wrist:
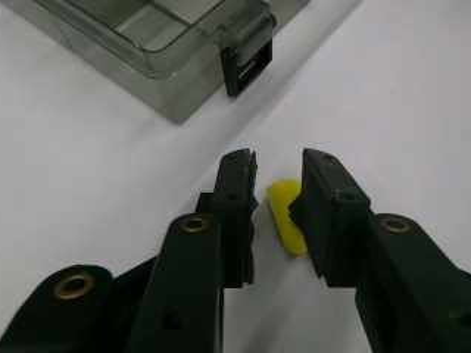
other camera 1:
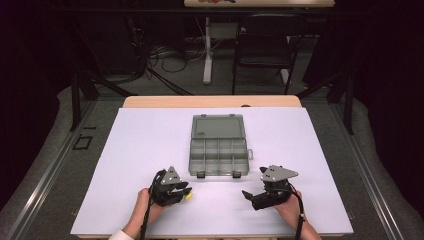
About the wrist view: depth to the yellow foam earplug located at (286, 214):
4.0 in
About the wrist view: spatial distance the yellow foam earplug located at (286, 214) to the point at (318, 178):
1.0 in
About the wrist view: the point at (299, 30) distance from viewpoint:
6.1 in
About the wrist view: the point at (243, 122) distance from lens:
5.3 in
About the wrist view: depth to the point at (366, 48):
5.9 in
